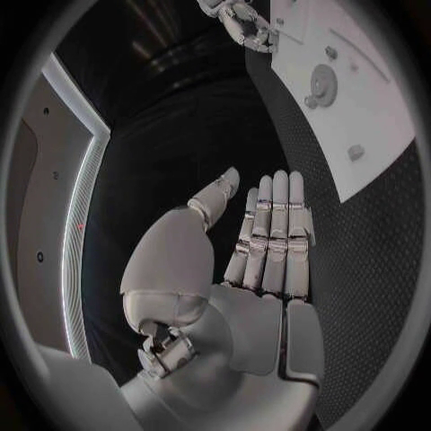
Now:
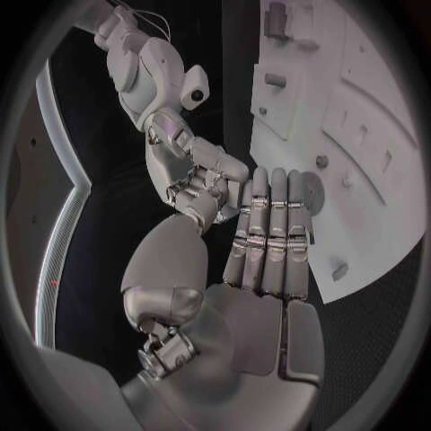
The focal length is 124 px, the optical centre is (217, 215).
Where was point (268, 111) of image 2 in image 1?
[285, 21]
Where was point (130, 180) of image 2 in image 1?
[148, 114]
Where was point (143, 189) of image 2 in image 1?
[161, 118]
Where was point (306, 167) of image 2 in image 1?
[320, 62]
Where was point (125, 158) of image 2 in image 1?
[141, 94]
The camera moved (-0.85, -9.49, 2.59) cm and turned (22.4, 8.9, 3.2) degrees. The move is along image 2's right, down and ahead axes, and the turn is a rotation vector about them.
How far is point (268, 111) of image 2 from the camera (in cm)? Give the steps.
Same point in image 1: (285, 21)
Lens distortion: too large to triangulate
Estimated depth ≈ 21.4 cm
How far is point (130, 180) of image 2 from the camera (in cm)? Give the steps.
Same point in image 1: (148, 114)
Lens distortion: too large to triangulate
Estimated depth ≈ 118.6 cm
